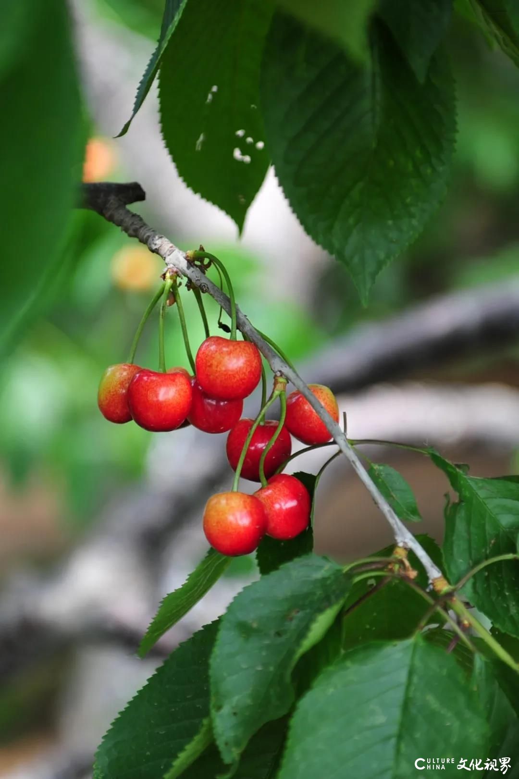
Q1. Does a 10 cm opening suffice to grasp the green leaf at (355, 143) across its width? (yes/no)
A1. Yes.

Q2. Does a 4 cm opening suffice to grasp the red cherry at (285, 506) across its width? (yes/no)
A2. Yes.

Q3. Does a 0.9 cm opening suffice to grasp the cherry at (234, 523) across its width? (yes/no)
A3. No.

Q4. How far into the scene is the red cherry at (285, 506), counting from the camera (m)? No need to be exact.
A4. 0.38 m.

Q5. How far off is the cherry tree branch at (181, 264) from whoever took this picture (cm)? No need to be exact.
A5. 41 cm.

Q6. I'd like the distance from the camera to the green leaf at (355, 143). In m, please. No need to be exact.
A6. 0.41 m.

